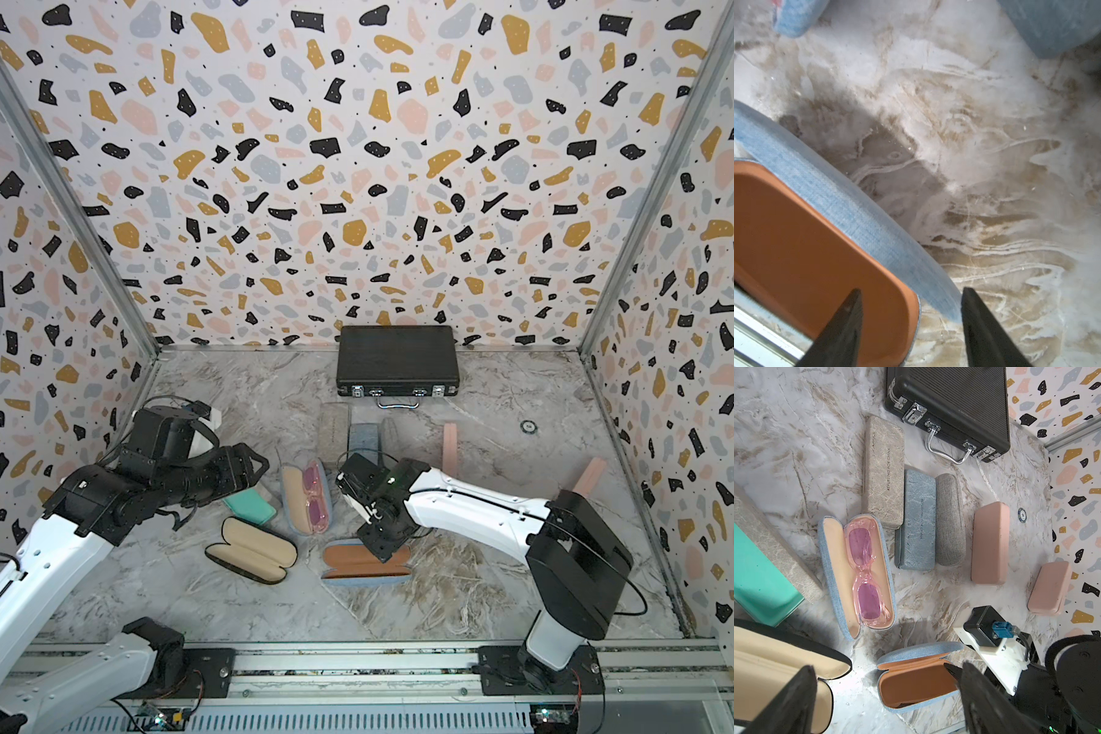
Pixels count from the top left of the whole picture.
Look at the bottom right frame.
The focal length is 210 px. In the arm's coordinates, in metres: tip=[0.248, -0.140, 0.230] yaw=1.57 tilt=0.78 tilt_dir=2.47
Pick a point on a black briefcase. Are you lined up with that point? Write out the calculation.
Black briefcase: at (947, 402)
Spot straight below the gripper: (804, 614)
Error right in the image ≈ 0.216 m
Error up in the image ≈ 0.342 m
Image right, in the arm's axes = (cos(yaw), sin(yaw)) = (cos(1.57), sin(1.57)) = (0.001, 1.000)
Image up, in the arm's axes = (-sin(yaw), cos(yaw)) = (-1.000, 0.001)
Move = error right · image right + error up · image up = 0.216 · (0.001, 1.000) + 0.342 · (-1.000, 0.001) = (-0.342, 0.216) m
Target = tip + move = (0.248, -0.140) + (-0.342, 0.216) = (-0.094, 0.076) m
Length of the move = √((-0.342)² + 0.216²) = 0.404 m
Lined up (within 0.02 m)? 0.404 ≥ 0.02, so no
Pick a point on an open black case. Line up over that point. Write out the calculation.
Open black case: at (751, 674)
Spot straight below the gripper: (804, 614)
Error right in the image ≈ -0.058 m
Error up in the image ≈ -0.061 m
Image right, in the arm's axes = (cos(yaw), sin(yaw)) = (cos(1.57), sin(1.57)) = (0.001, 1.000)
Image up, in the arm's axes = (-sin(yaw), cos(yaw)) = (-1.000, 0.001)
Move = error right · image right + error up · image up = -0.058 · (0.001, 1.000) + (-0.061) · (-1.000, 0.001) = (0.061, -0.058) m
Target = tip + move = (0.248, -0.140) + (0.061, -0.058) = (0.309, -0.198) m
Length of the move = √(0.061² + (-0.058)²) = 0.084 m
Lined up before moving (within 0.02 m)? 0.084 ≥ 0.02, so no
